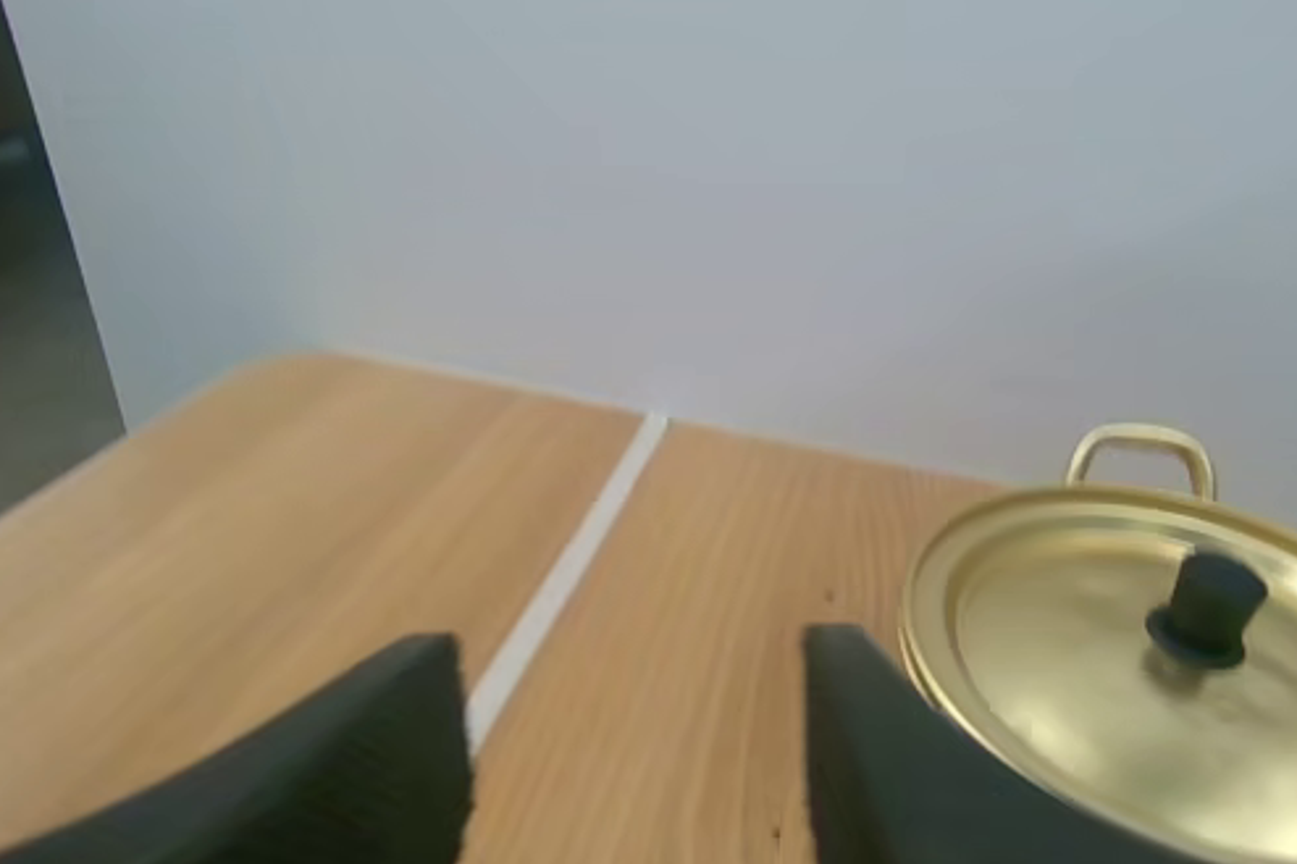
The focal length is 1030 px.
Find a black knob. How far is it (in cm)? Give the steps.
Position in the image: (1203, 607)
Opposite edges: (1179, 662), (1241, 561)
Size in the image = √((1241 − 1179)² + (662 − 561)²) = 119 px
True size ≈ 3.3 cm
Distance = focal length × true size / size in the image = 1030 × 3.3 / 119 = 28.6 cm
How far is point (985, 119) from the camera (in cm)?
42.8
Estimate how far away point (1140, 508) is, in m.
0.35
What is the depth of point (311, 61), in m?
0.48
